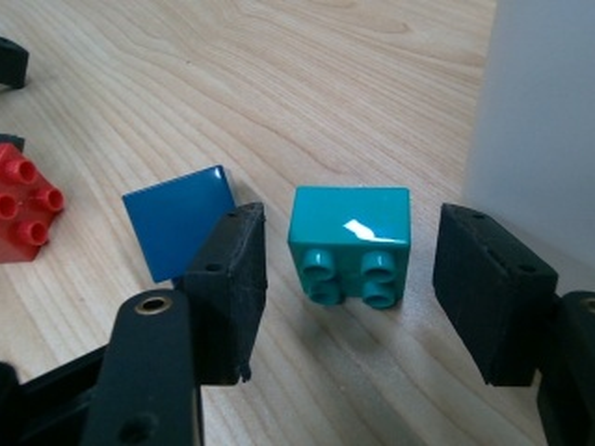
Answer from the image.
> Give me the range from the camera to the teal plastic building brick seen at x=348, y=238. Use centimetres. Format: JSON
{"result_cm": 10.3}
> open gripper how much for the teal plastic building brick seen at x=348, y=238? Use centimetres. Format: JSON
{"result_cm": 3.0}
